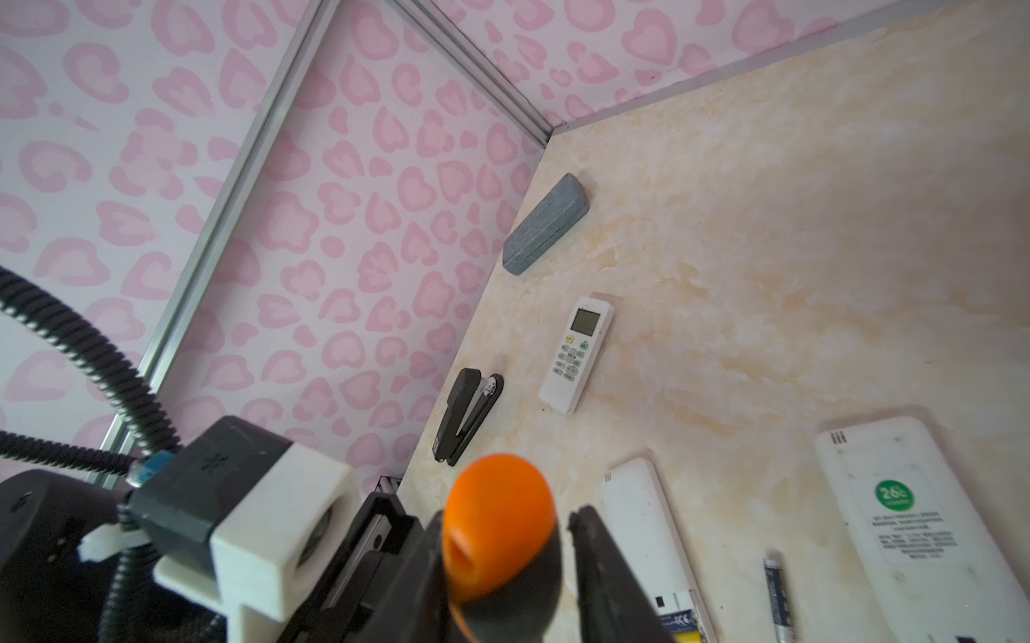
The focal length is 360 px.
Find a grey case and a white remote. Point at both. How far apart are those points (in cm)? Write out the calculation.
Grey case: pixel (563, 206), depth: about 51.4 cm
White remote: pixel (585, 331), depth: about 42.2 cm
Offset across the image: about 16.5 cm
Depth offset = 51.4 - 42.2 = 9.2 cm
Total distance = sqrt(offset across the image^2 + depth offset^2) = sqrt(16.5^2 + 9.2^2) = 18.9 cm
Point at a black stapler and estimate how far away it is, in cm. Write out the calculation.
Position in the image: (456, 434)
Opposite edges: (444, 461), (482, 377)
Size in pixels = sqrt((482 - 444)^2 + (461 - 377)^2) = 92 px
True size: about 13.7 cm
Depth = focal length * true size / size in pixels = 360 * 13.7 / 92 = 53.6 cm
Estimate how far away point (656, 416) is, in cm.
33.8
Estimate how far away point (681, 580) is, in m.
0.265
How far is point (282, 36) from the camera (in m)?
0.514
